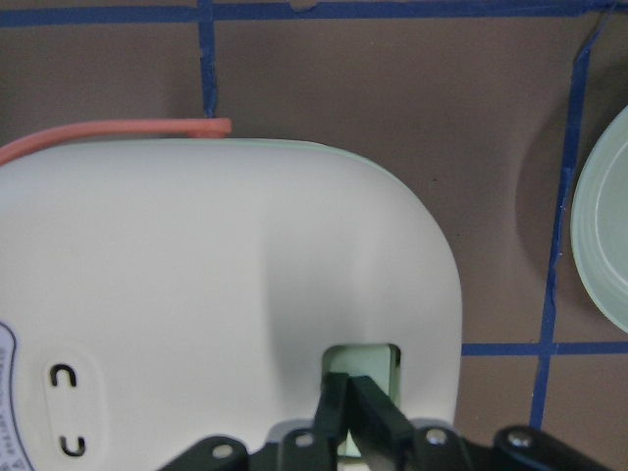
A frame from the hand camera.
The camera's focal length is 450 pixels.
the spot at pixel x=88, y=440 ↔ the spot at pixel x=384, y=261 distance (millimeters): 124
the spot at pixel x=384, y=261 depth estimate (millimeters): 154
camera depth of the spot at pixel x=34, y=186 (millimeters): 150
